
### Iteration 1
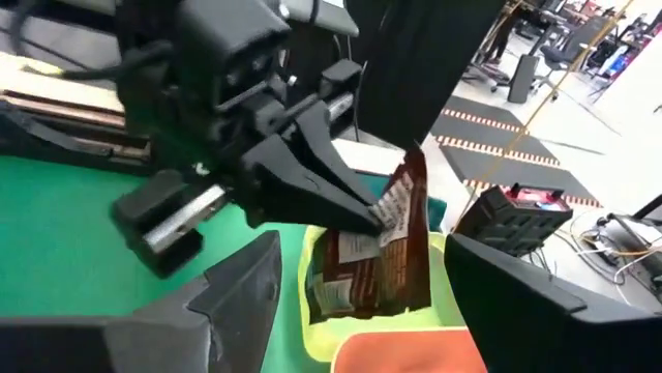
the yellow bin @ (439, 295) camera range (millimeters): 405
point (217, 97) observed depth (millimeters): 173

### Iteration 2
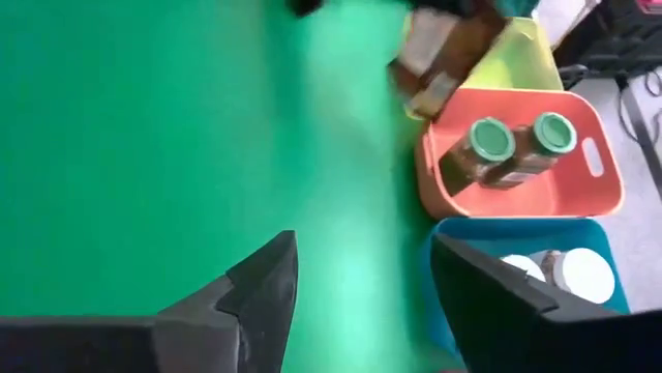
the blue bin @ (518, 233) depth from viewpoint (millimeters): 365
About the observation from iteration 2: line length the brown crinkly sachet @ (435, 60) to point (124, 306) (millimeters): 351
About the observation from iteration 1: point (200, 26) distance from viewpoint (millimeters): 153
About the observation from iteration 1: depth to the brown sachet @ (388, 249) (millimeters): 167
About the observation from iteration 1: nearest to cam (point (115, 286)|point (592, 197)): point (115, 286)
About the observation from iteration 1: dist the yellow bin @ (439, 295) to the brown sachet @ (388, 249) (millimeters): 276
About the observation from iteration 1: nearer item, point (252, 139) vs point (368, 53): point (252, 139)
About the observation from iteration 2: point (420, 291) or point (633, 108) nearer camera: point (420, 291)
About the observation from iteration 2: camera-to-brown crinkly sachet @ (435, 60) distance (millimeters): 253
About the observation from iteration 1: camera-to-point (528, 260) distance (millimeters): 1969
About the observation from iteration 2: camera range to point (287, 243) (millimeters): 94
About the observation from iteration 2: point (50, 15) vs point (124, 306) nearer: point (124, 306)
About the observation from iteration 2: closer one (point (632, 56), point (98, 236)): point (98, 236)
